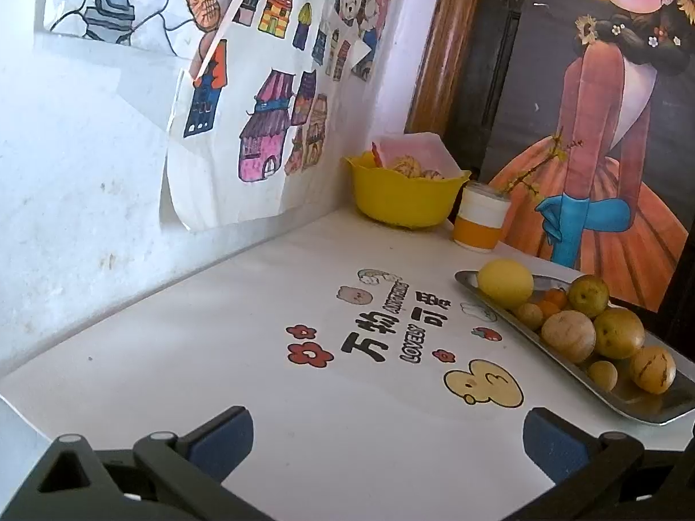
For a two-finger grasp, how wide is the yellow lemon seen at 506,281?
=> 5.8cm
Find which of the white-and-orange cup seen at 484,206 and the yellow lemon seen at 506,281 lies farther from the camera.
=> the white-and-orange cup
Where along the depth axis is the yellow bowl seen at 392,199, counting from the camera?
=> 64.1cm
